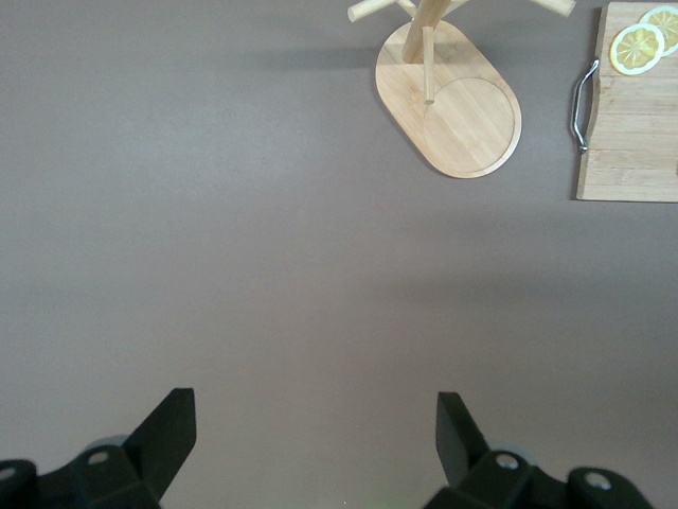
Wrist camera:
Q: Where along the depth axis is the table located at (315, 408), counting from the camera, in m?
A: 0.630
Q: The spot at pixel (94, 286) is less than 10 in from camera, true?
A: no
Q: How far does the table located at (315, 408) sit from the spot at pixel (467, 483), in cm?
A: 56.8
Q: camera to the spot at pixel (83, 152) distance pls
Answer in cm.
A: 56.6
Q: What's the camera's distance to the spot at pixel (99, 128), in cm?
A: 55.9
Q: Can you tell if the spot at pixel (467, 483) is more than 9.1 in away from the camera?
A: no
